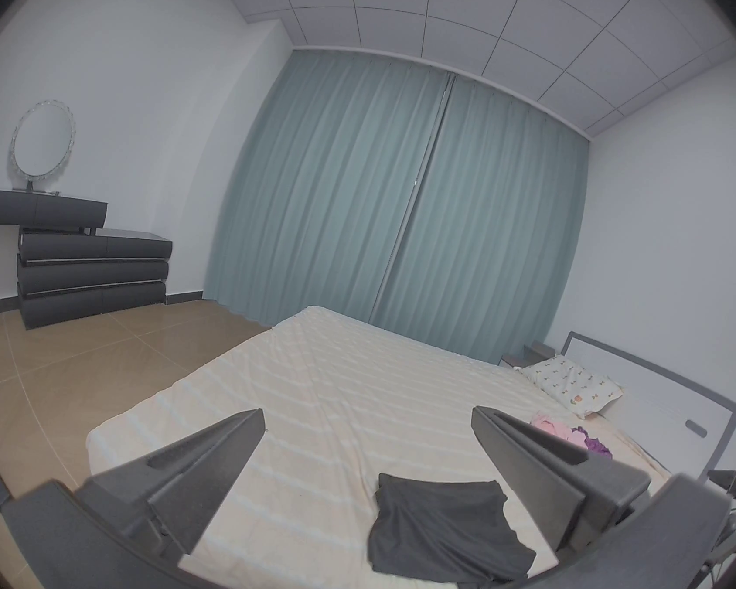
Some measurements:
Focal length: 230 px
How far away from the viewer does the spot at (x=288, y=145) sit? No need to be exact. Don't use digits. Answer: One hundred eighty centimetres.
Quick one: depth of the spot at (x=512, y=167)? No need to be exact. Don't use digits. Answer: One hundred sixty-seven centimetres.
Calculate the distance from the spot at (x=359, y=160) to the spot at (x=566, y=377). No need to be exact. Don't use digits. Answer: Two hundred twenty-nine centimetres.
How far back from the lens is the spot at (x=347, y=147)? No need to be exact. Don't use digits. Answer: One hundred seventy-seven centimetres.
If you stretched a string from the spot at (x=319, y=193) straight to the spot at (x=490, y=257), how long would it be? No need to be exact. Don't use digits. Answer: One hundred fifty-five centimetres.
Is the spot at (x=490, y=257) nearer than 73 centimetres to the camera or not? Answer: No.
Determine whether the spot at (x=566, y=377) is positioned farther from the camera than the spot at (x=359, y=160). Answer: No.
